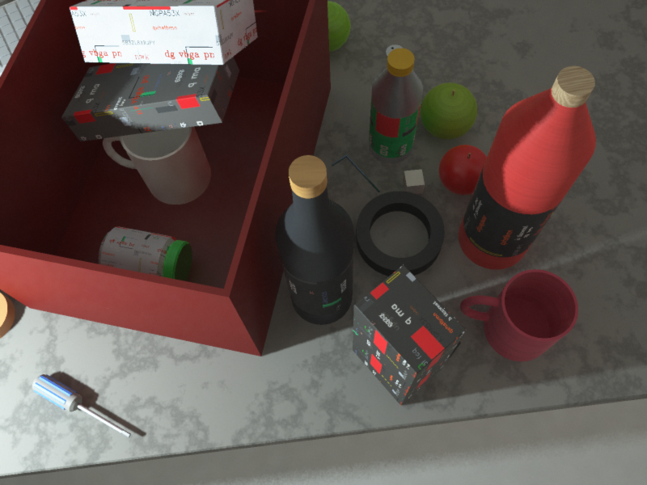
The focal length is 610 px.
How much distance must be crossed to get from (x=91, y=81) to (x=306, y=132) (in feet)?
0.86

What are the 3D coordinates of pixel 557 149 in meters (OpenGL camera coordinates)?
(0.205, 0.081, -0.537)

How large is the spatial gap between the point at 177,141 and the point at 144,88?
0.14 m

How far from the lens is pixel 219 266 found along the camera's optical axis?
0.78 m

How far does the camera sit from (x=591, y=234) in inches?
30.74

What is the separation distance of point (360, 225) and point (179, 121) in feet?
0.82

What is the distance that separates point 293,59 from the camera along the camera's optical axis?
633mm

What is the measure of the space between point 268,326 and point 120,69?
35.4cm

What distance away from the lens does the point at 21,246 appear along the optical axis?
0.72 metres

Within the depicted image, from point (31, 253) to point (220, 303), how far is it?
0.18 m

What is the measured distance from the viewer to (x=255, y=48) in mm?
832

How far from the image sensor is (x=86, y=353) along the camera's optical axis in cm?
74.1

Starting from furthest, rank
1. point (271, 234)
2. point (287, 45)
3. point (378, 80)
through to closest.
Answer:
point (287, 45), point (378, 80), point (271, 234)

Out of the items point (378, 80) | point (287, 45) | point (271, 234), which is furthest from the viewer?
point (287, 45)

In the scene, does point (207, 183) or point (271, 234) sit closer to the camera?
point (271, 234)

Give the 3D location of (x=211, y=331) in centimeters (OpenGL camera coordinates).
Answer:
(-12.2, -9.7, -66.8)

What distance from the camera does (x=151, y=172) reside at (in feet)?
2.43

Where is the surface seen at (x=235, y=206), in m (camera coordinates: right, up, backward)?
(-0.116, 0.048, -0.811)

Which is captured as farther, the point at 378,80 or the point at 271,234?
the point at 378,80

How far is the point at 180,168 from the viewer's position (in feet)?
2.44

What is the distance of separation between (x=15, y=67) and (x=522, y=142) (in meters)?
0.52

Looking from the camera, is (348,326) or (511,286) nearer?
(511,286)

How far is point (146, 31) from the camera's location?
63.5cm
